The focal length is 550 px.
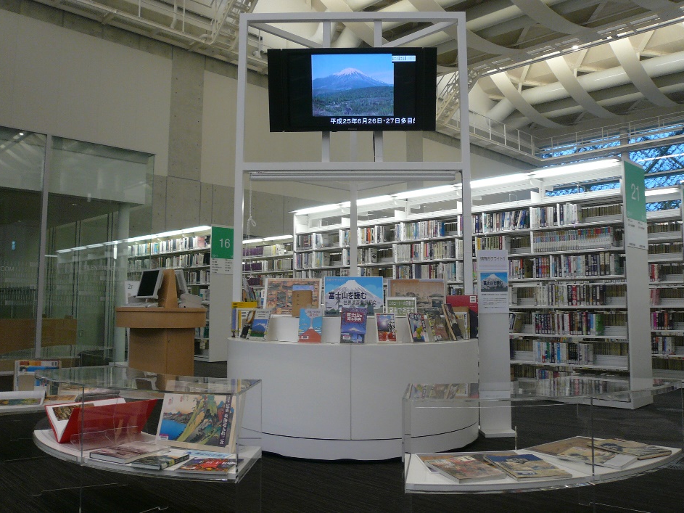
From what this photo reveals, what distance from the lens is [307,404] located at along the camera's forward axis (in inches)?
154

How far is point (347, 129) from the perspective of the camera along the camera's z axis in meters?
4.83

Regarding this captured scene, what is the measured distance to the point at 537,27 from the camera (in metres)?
11.9

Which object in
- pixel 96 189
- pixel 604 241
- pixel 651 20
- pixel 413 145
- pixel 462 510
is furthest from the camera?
pixel 413 145

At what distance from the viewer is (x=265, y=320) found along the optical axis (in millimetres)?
4266

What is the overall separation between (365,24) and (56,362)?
949 cm

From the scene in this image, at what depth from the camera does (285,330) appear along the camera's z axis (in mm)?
4246

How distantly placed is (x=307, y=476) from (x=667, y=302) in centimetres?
634

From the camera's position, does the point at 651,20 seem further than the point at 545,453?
Yes

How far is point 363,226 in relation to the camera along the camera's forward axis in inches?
383

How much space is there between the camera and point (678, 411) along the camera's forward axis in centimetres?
241

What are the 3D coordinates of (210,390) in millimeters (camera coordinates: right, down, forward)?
(-540, 551, 2248)

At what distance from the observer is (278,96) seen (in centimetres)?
484

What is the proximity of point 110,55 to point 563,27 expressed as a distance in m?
8.63

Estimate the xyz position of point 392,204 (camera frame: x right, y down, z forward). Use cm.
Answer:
(86, -89, 936)

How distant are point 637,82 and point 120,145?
1214 cm

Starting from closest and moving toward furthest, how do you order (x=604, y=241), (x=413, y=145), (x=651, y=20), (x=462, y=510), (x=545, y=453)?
(x=545, y=453)
(x=462, y=510)
(x=604, y=241)
(x=651, y=20)
(x=413, y=145)

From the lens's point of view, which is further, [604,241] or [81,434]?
[604,241]

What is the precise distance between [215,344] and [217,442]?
7885mm

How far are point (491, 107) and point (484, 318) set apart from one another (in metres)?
13.4

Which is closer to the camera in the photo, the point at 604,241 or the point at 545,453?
the point at 545,453

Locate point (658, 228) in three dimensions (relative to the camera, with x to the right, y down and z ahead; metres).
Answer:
(4.50, -0.40, 7.77)

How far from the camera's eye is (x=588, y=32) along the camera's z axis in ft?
36.2
